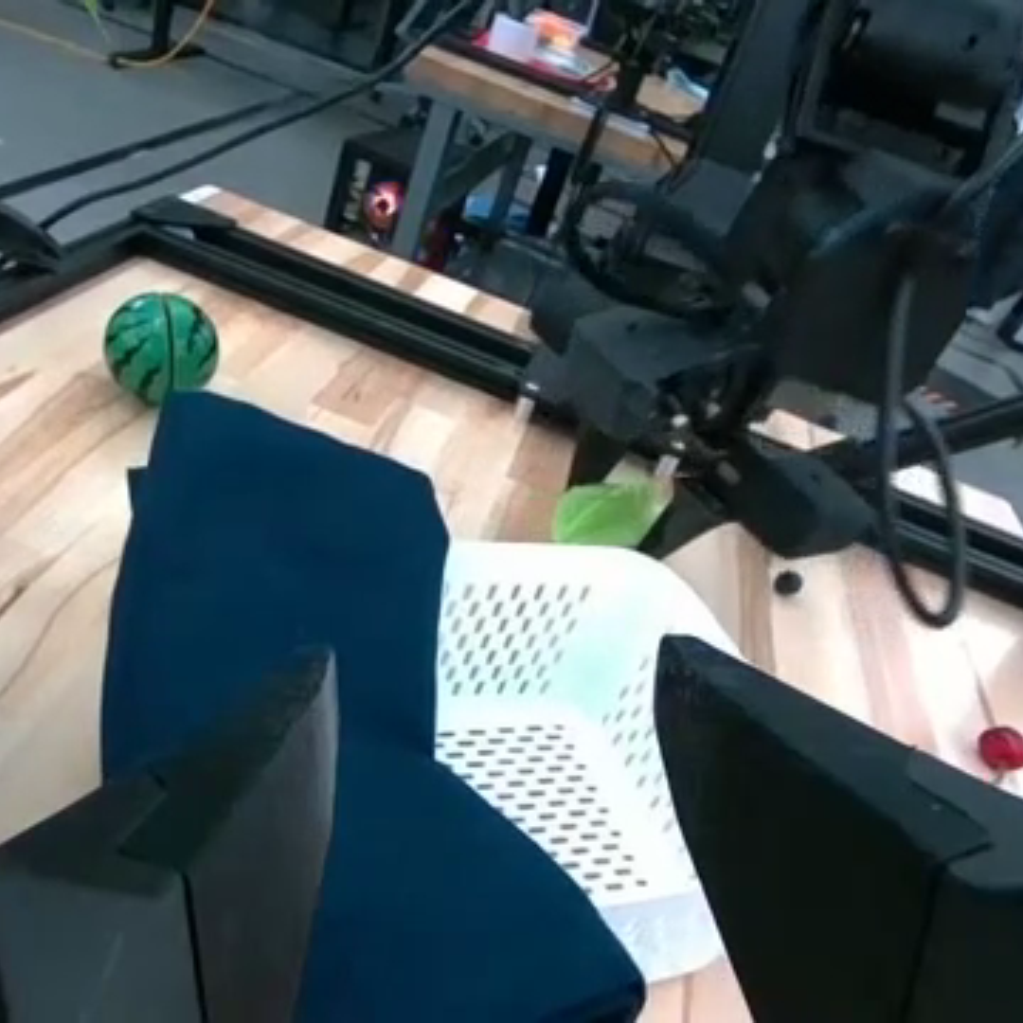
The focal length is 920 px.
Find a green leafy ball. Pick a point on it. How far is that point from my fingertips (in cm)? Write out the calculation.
Where the fingertips would meet: pixel (491, 680), depth ≈ 11.0 cm
Green leafy ball: pixel (160, 350), depth ≈ 50.7 cm
Forward = object depth - fingertip depth = 50.7 - 11.0 = 39.7 cm
Right of the fingertips ≈ -14.6 cm
Down from the fingertips ≈ -11.2 cm
Distance = √(forward² + right² + down²) = √(39.7² + (-14.6)² + (-11.2)²) = 43.8 cm
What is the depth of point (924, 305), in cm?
31.2
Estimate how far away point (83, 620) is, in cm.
38.9
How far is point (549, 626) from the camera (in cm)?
39.2
